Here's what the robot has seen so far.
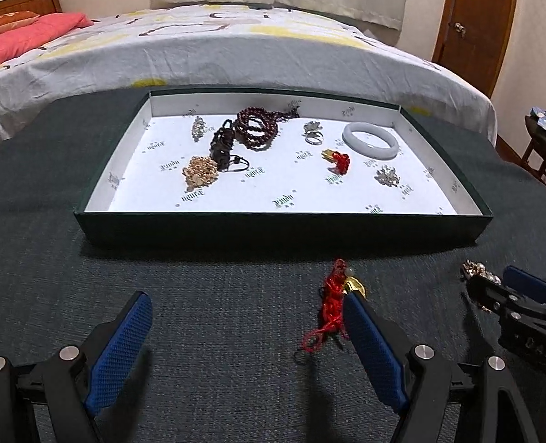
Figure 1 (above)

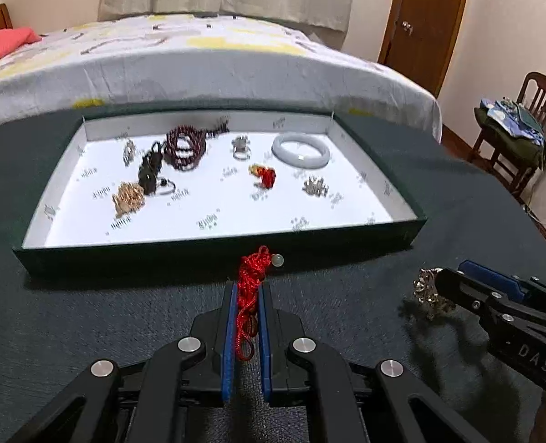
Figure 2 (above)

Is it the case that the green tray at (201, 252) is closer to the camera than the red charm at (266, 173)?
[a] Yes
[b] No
a
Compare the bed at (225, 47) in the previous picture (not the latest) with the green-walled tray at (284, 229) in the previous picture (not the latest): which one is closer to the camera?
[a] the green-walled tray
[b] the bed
a
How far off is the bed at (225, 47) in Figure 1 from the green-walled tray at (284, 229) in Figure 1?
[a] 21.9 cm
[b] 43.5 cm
b
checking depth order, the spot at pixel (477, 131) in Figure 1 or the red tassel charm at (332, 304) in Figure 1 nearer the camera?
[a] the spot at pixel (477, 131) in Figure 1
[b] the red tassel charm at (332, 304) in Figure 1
b
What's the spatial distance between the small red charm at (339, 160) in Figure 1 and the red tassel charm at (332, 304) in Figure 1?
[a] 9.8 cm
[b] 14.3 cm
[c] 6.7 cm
b
